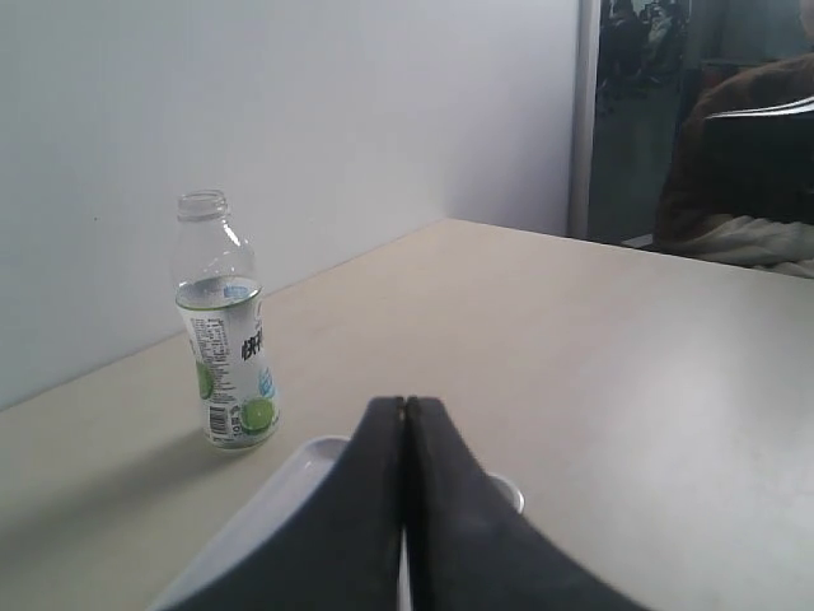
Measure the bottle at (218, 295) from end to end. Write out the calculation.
Actual size ≈ 22.4 cm
Edges: (204, 191), (240, 449)
Size in the image = √((240 - 204)² + (449 - 191)²) = 260 px
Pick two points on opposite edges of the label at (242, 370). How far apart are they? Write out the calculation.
Actual size ≈ 5.8 cm
Edges: (198, 378), (267, 367)
Size in the image = √((267 - 198)² + (378 - 367)²) = 70 px
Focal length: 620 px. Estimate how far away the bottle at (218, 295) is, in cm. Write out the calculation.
Distance from the camera = focal length × actual size / size in the image = 620 × 22.4 / 260 = 53.4 cm
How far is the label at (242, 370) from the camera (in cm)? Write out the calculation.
Distance from the camera = focal length × actual size / size in the image = 620 × 5.8 / 70 = 51.4 cm
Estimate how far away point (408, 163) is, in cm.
106.1
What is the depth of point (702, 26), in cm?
182.3
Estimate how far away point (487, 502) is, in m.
0.08
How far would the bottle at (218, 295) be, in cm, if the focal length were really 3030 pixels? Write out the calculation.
Distance from the camera = focal length × actual size / size in the image = 3030 × 22.4 / 260 = 261.0 cm
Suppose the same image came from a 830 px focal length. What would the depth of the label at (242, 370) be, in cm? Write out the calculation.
Distance from the camera = focal length × actual size / size in the image = 830 × 5.8 / 70 = 68.8 cm
